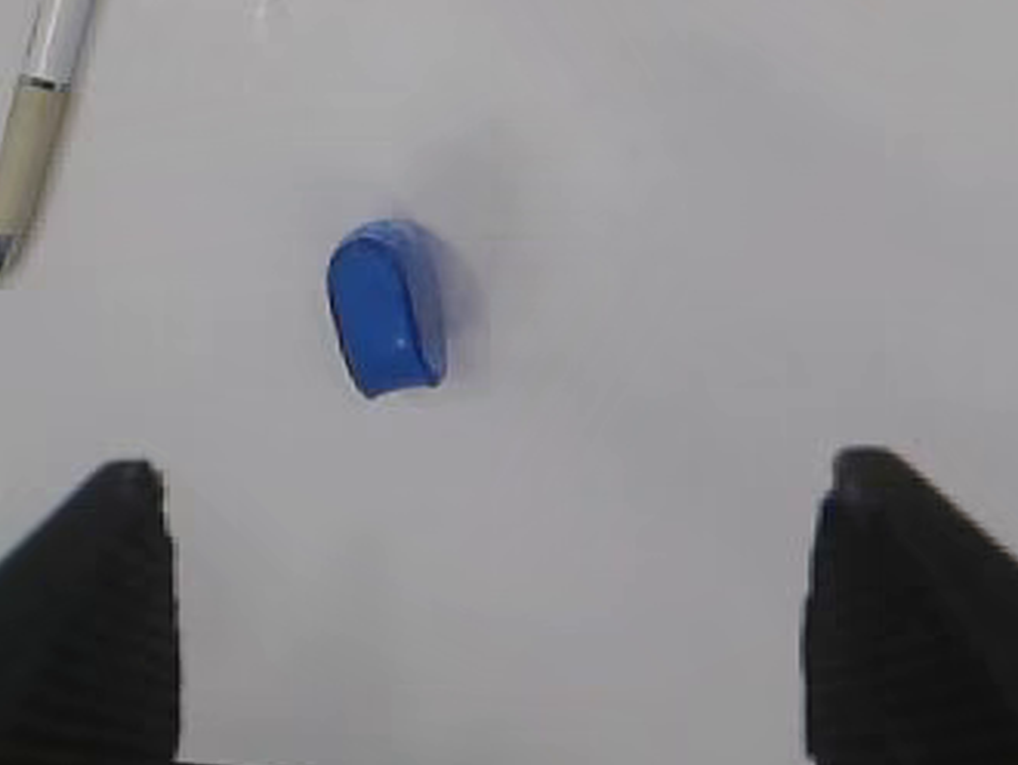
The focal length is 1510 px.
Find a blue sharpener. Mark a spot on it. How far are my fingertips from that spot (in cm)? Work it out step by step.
Where the fingertips would meet: at (482, 499), depth ≈ 12.1 cm
Blue sharpener: at (387, 310), depth ≈ 33.6 cm
Ahead = object depth − fingertip depth = 33.6 − 12.1 = 21.5 cm
Right of the fingertips ≈ -2.3 cm
Down from the fingertips ≈ 0.3 cm
Distance = √(ahead² + right² + down²) = √(21.5² + (-2.3)² + 0.3²) = 21.6 cm
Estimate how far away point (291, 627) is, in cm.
37.6
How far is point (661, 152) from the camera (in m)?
0.360
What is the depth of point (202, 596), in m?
0.380
